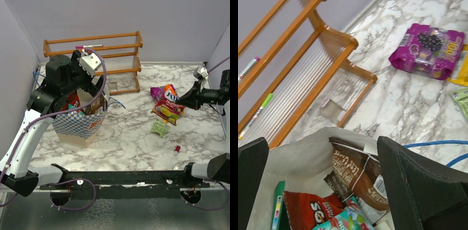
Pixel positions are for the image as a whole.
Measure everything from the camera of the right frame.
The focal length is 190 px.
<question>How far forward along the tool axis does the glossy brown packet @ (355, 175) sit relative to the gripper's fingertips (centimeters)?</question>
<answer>6.8 cm or so.</answer>
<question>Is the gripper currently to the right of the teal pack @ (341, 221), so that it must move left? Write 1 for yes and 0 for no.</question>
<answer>0</answer>
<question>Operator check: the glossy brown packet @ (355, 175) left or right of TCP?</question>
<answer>Pretty sure it's right.</answer>
